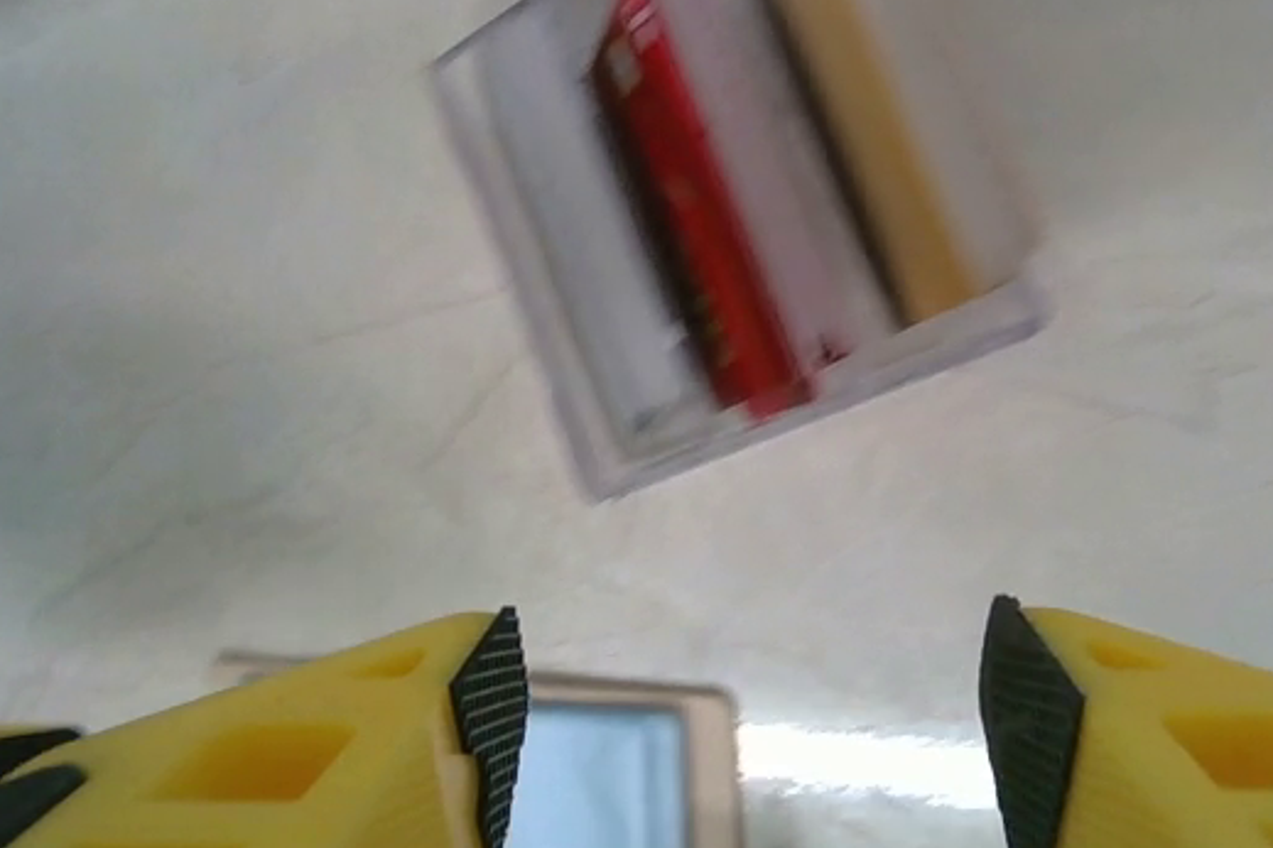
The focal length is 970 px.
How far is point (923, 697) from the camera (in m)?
0.228
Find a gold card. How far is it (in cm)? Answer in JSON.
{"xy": [859, 123], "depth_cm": 17.0}
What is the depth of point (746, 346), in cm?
18.8
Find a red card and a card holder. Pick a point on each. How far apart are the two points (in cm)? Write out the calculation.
Red card: at (688, 234), depth ≈ 19.4 cm
Card holder: at (553, 234), depth ≈ 25.1 cm
Offset across the image ≈ 3.8 cm
Depth offset = 25.1 − 19.4 = 5.7 cm
Straight-line distance = √(offset across the image² + depth offset²) = √(3.8² + 5.7²) = 6.9 cm
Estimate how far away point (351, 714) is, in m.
0.070
